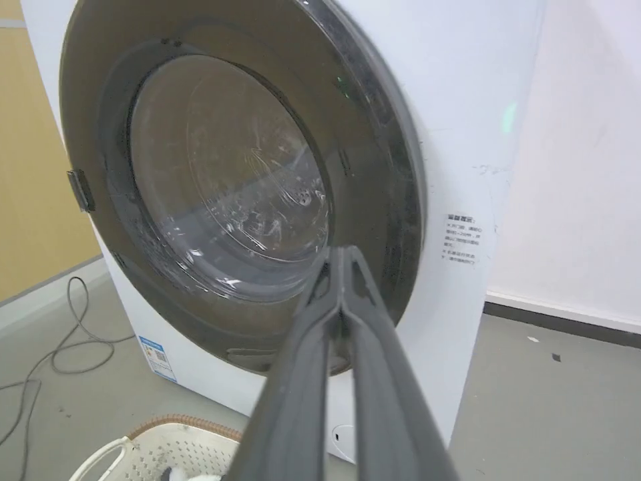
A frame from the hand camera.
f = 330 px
In this photo, of the spot at pixel (627, 359) and the white wall located at (631, 166), the more distant one is the spot at pixel (627, 359).
In this photo, of the door located at (231, 187) and the spot at pixel (470, 403), the more distant one is the spot at pixel (470, 403).
In this photo, of the spot at pixel (138, 65) and the spot at pixel (78, 296), the more distant one is the spot at pixel (78, 296).
In this photo, of the spot at pixel (318, 29) and the spot at pixel (8, 343), the more distant one is the spot at pixel (8, 343).
The spot at pixel (19, 417) is at a depth of 68 centimetres.
The straight-line distance between the white wall located at (631, 166) and the door located at (231, 187) is 76 centimetres.
A straight line from the spot at pixel (627, 359) to the spot at pixel (470, 403) would be 42 centimetres long.
The distance of the spot at pixel (318, 29) from the spot at pixel (138, 65) is about 23 centimetres.
